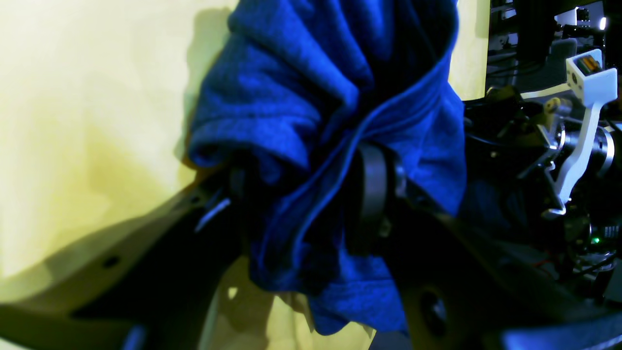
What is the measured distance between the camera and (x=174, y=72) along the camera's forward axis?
0.305 ft

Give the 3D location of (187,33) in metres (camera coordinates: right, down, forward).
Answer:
(-0.046, -0.052, 0.094)

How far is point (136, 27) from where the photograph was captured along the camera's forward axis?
0.083m

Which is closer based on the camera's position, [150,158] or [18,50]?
[18,50]

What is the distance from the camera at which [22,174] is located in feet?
0.223

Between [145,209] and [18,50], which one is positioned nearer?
[18,50]

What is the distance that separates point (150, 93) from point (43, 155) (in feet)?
0.111

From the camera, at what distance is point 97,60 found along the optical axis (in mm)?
77

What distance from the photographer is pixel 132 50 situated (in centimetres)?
8.3

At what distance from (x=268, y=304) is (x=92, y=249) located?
3.37 inches

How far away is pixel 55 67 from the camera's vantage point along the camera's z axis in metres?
0.070

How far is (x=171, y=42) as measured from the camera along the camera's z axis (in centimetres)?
9.1

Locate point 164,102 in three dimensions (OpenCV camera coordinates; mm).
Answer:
(-53, -26, 92)

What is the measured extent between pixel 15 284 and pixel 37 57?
0.061m

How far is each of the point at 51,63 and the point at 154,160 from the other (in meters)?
0.036

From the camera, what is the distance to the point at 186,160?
0.096m
